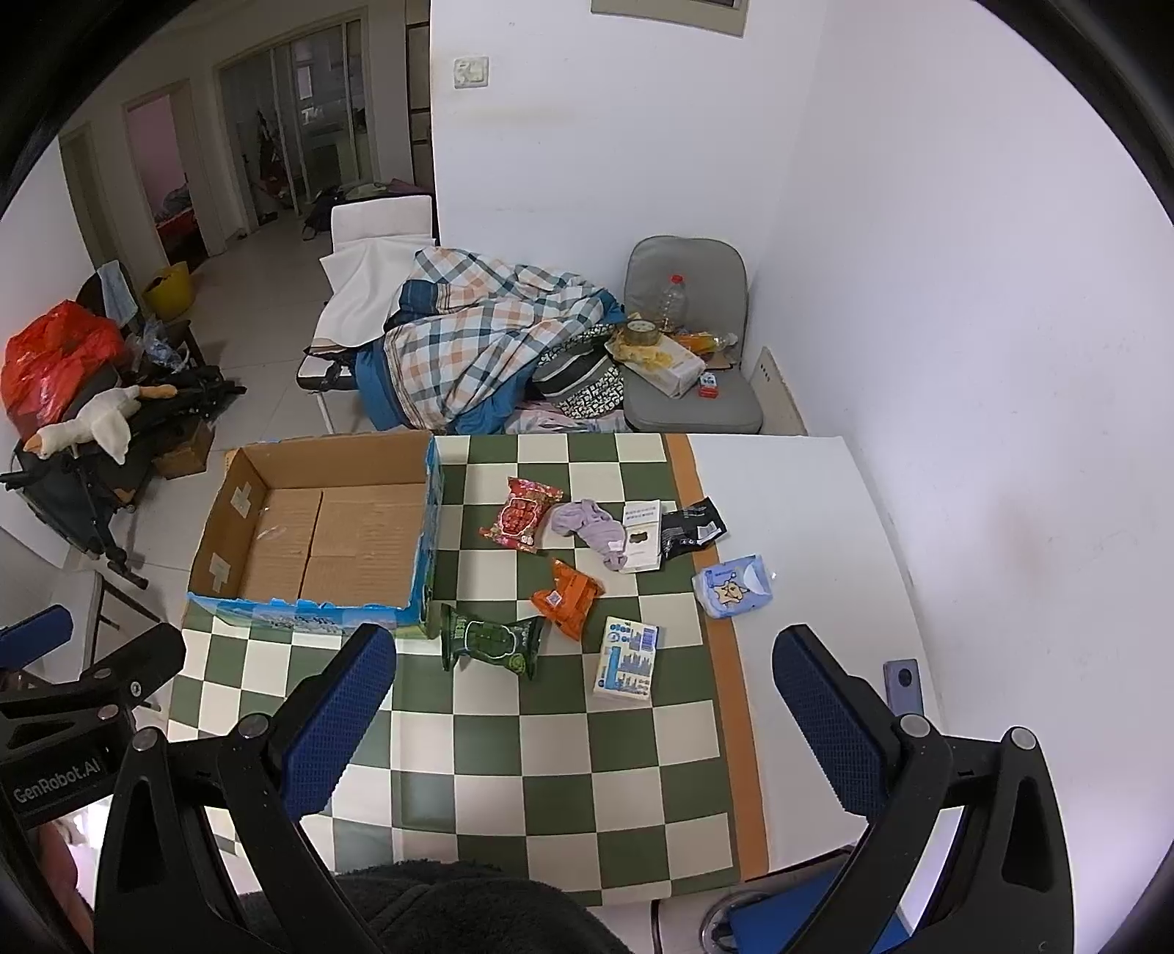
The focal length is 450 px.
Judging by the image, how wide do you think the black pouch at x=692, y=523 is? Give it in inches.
Probably around 2.7 in.
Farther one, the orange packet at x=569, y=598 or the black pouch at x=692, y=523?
The black pouch lies farther out.
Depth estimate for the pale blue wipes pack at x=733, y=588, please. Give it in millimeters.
It's about 592 mm away.
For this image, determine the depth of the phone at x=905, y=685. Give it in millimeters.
The camera is 527 mm from the phone at x=905, y=685.
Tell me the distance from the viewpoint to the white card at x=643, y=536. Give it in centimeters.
62.1 cm or so.
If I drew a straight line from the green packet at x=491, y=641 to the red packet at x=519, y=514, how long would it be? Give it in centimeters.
approx 19.4 cm
